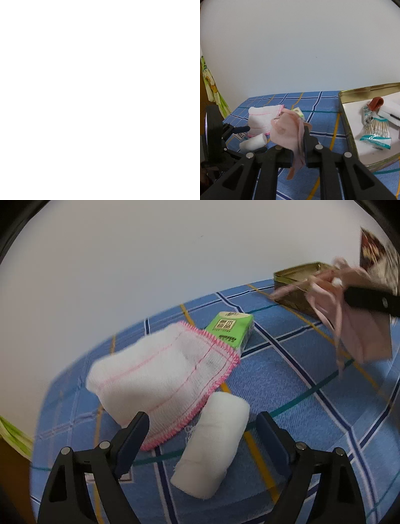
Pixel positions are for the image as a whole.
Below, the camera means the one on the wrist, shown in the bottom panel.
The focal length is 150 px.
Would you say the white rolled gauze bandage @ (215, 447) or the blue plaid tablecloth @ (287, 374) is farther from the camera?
the blue plaid tablecloth

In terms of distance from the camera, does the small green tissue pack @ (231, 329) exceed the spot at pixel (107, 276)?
no

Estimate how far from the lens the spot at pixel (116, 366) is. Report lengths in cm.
around 14.4 cm

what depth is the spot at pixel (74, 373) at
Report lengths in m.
around 0.289 m

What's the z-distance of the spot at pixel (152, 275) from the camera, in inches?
around 10.2 in

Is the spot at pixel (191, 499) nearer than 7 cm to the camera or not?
no

